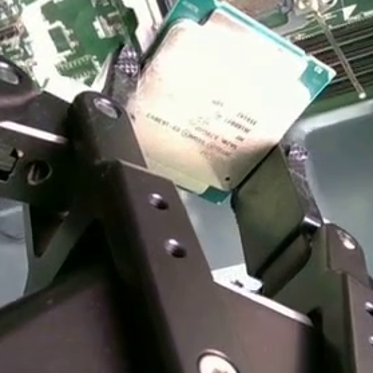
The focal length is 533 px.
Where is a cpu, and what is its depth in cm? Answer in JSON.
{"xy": [226, 91], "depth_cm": 14.2}
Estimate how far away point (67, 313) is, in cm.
7.3
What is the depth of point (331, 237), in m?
0.12
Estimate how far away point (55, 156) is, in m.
0.11
